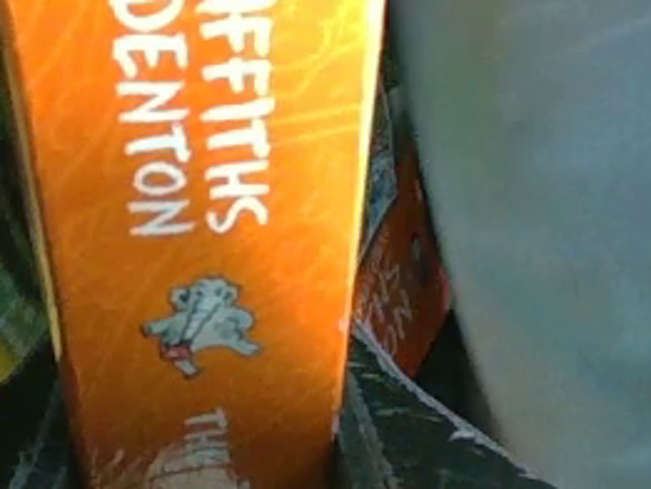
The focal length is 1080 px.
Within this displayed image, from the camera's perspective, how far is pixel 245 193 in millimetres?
82

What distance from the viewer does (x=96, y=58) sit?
0.233 feet

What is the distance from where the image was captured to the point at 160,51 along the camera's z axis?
2.83 inches

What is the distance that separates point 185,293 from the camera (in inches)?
3.45

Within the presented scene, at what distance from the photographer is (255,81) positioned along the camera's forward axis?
7.5cm

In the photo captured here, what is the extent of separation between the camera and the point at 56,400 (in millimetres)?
106

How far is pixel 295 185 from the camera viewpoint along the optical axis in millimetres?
83

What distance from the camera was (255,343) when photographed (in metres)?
0.093

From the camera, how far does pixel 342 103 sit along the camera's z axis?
0.078m

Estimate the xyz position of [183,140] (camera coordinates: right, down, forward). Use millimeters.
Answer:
(-10, -8, 78)

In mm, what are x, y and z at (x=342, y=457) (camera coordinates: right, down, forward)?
(1, 20, 104)

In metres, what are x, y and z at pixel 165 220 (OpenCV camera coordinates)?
(-0.012, -0.002, 0.082)
